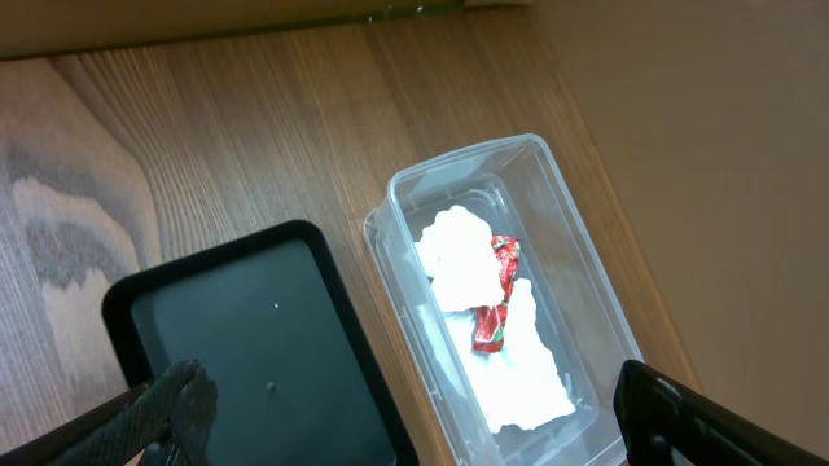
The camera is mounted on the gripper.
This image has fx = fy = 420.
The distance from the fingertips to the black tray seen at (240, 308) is 343 mm.
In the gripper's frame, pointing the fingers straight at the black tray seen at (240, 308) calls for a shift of 165 mm left and 165 mm down.
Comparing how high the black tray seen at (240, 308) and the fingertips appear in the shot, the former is higher.
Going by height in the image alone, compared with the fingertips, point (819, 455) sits lower.
